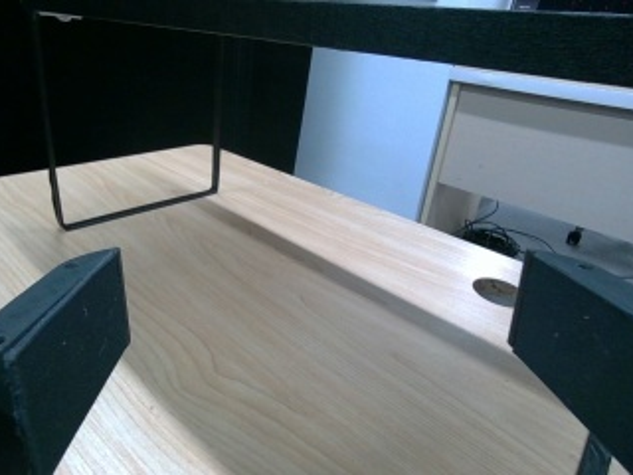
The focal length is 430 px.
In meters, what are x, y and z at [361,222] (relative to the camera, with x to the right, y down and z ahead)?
(0.036, -0.012, 0.363)

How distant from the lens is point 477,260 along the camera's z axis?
32.5cm

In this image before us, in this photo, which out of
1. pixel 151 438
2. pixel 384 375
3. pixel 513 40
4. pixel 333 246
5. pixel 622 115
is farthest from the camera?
pixel 622 115

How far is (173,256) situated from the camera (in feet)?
0.908

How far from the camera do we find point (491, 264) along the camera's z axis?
32.1cm

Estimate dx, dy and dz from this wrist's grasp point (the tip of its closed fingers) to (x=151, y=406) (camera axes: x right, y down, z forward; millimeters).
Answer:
(-65, 61, 53)

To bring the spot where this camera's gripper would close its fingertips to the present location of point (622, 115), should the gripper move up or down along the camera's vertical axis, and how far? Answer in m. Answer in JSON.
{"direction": "up", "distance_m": 0.346}

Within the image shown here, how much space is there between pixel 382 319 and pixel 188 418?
11.9 cm

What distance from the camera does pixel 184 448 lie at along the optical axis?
15.2cm

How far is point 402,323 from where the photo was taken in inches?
9.48

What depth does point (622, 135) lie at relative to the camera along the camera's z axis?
1.278 meters

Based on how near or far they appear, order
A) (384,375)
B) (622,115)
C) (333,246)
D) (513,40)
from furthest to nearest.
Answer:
(622,115) → (333,246) → (384,375) → (513,40)

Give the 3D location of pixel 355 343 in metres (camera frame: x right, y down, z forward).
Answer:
(0.019, 0.053, 0.220)

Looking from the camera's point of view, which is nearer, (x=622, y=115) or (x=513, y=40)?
(x=513, y=40)

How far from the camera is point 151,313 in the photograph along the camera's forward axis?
220 millimetres

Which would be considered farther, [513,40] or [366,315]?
[366,315]

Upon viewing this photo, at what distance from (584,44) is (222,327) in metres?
0.186

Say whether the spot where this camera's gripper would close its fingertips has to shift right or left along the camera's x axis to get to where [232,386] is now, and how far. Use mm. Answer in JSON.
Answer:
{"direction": "left", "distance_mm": 35}

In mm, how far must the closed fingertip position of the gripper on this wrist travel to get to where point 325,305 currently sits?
138

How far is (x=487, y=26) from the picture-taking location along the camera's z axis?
0.085 m

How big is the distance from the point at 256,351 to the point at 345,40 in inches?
5.79

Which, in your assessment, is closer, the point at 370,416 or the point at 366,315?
the point at 370,416

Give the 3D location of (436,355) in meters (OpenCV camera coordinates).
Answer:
(0.059, 0.059, 0.220)

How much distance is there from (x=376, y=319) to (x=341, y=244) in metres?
0.092

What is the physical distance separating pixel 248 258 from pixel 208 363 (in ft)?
0.333

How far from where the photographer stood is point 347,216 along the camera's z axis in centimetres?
37.1

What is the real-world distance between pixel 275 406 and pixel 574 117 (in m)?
1.456
